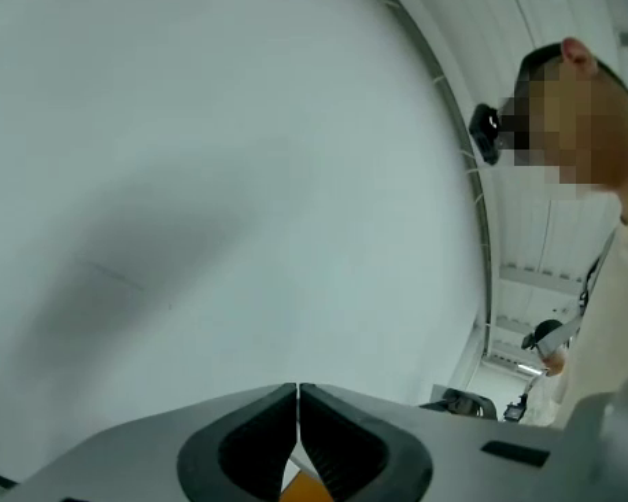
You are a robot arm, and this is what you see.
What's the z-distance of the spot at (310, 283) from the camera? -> roughly 57.5 centimeters
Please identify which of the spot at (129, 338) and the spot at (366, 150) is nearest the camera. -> the spot at (129, 338)
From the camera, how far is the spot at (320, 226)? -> roughly 58.5 centimeters
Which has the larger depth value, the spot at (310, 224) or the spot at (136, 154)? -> the spot at (310, 224)
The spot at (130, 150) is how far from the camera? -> roughly 29.7 centimeters
